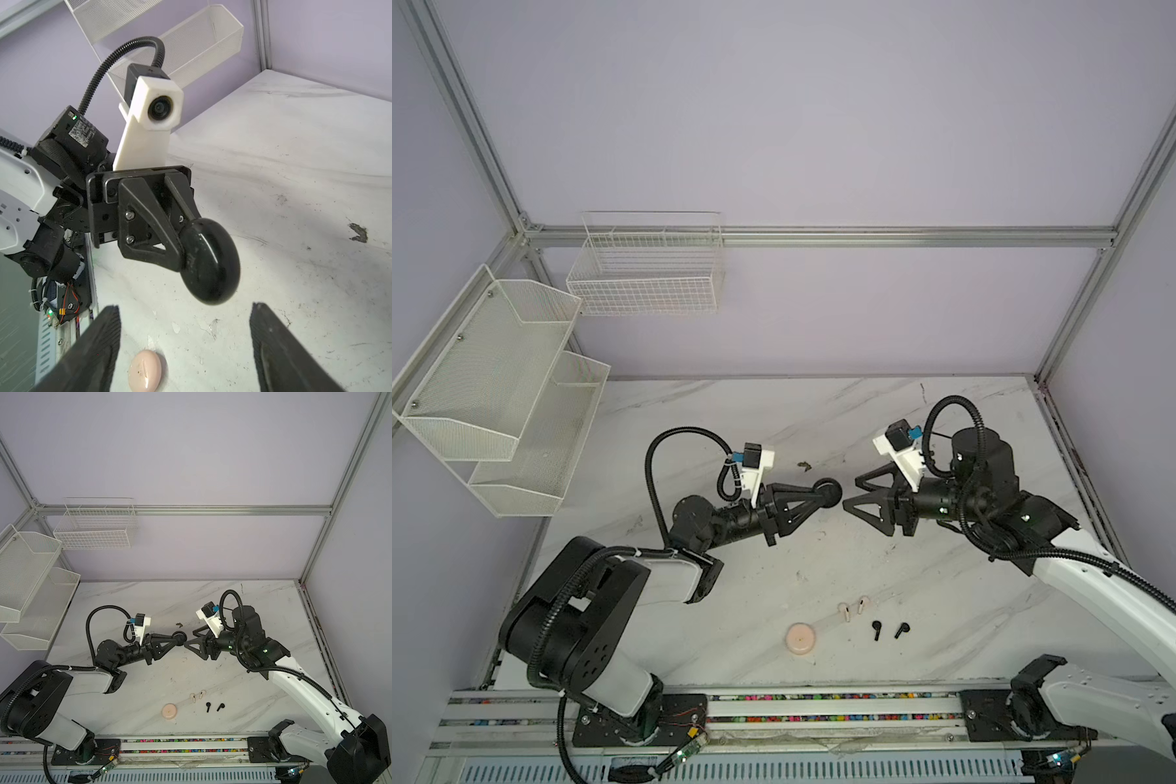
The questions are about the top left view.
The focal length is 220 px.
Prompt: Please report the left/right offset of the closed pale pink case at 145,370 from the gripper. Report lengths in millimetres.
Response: 49 millimetres left

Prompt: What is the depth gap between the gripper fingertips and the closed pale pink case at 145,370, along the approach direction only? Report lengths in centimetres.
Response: 10.6 centimetres

